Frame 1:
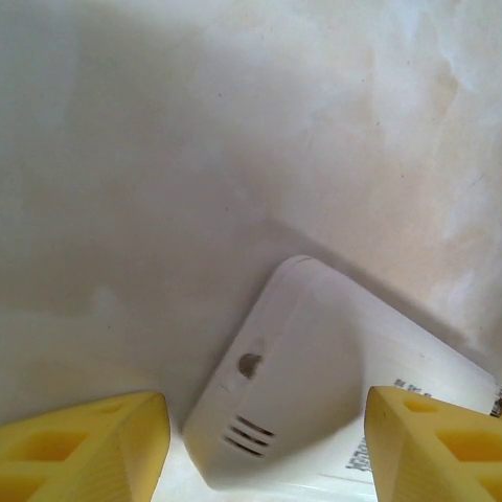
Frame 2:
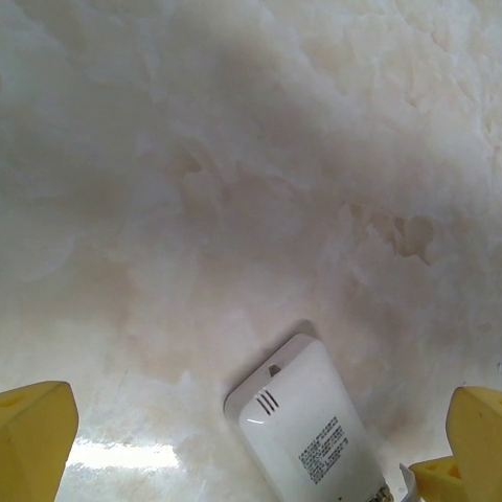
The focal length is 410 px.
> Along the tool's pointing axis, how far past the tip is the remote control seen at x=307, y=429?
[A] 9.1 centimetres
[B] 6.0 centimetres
B
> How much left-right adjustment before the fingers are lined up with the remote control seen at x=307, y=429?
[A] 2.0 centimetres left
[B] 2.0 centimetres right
B
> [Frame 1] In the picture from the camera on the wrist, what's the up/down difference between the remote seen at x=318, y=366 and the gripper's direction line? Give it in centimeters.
1.0 centimetres up.
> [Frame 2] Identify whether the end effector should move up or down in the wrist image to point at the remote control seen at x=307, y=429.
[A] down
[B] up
A
